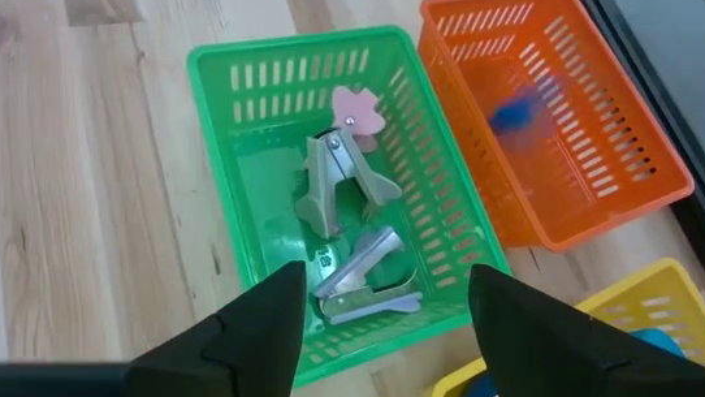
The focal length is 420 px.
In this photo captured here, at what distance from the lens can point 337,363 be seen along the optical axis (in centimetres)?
16.0

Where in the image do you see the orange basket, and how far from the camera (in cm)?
(583, 167), 28.7 cm

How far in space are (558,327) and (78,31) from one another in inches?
11.26

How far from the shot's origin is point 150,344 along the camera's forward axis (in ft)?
0.646

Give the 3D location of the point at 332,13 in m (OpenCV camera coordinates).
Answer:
(-0.014, -0.127, 0.295)

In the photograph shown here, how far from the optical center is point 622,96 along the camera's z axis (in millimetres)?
258

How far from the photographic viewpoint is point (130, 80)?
0.242 metres

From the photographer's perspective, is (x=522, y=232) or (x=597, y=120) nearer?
(x=522, y=232)

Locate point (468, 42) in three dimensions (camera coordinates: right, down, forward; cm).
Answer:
(7.6, -10.2, 27.9)

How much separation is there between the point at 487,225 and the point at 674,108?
0.236 meters

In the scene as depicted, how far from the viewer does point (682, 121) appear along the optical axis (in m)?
0.319

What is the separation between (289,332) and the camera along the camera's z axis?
8.7cm

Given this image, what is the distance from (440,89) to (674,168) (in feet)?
0.463

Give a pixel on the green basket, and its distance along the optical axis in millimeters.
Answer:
[230, 206], 172 millimeters

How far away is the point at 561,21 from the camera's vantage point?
0.912 feet

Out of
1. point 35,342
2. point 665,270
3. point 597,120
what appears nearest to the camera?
point 35,342

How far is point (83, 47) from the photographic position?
9.55 inches

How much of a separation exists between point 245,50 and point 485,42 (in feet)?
0.556
